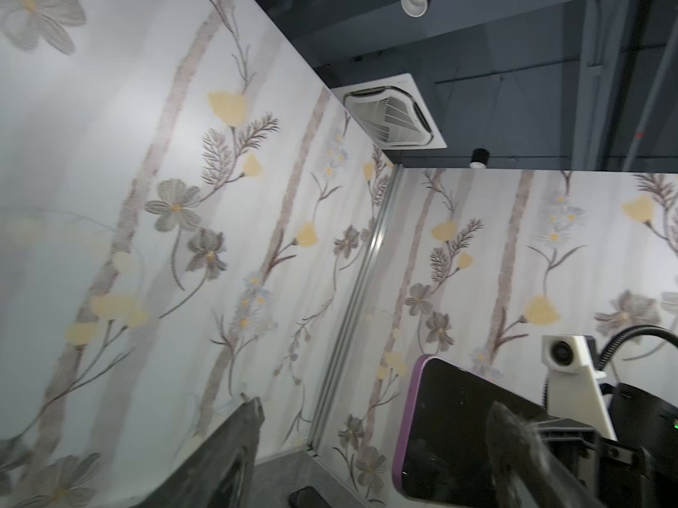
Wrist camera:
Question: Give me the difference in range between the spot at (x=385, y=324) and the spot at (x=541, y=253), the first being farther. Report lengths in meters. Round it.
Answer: 0.23m more distance.

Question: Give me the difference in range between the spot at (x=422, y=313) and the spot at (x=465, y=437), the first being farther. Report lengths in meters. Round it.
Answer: 0.69m more distance.

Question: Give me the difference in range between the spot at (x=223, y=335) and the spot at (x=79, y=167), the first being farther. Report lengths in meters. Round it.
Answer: 0.22m more distance.

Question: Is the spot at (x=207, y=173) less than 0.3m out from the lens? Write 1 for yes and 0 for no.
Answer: 0

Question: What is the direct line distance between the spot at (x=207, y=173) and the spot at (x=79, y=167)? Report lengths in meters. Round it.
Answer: ~0.19m

